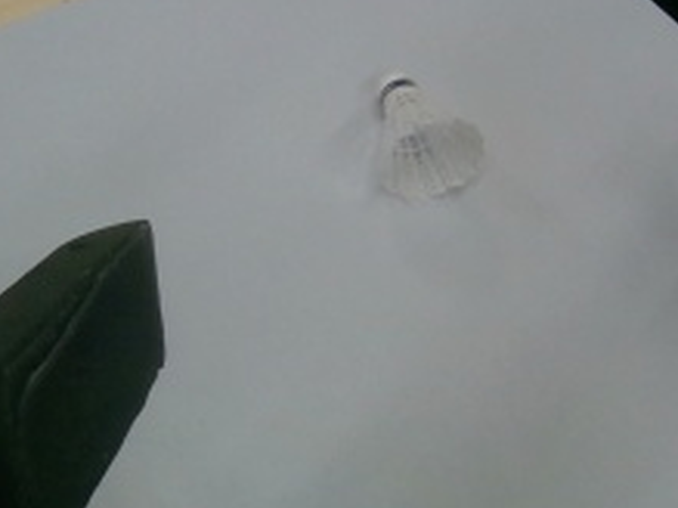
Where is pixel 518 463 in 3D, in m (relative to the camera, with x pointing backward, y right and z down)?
(-0.352, 0.094, 0.109)

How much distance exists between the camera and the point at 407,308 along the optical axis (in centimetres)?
37.3

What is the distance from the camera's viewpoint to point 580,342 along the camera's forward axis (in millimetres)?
391

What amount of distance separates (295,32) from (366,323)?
0.200 metres

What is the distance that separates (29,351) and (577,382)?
1.179 feet

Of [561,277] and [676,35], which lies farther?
[676,35]

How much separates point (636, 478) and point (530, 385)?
0.074 meters

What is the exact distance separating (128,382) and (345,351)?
0.270 metres

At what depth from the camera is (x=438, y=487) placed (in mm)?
337

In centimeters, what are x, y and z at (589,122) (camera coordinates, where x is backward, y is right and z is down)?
(-46.7, 17.9, -9.4)

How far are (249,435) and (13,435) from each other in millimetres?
270

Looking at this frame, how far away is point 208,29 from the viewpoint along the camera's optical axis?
41.6 cm

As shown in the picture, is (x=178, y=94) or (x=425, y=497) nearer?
(x=425, y=497)

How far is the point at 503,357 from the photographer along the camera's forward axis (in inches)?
14.78

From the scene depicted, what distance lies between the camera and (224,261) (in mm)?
358

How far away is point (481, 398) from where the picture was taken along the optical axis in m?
0.362

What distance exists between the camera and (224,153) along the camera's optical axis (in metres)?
0.384

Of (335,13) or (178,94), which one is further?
(335,13)

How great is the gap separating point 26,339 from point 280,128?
342mm

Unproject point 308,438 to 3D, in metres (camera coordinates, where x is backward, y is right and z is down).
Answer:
(-0.332, -0.015, 0.089)

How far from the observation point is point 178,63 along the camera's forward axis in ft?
1.314

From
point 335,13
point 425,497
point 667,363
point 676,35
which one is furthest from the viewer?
point 676,35

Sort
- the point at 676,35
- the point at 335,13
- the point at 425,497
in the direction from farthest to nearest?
1. the point at 676,35
2. the point at 335,13
3. the point at 425,497
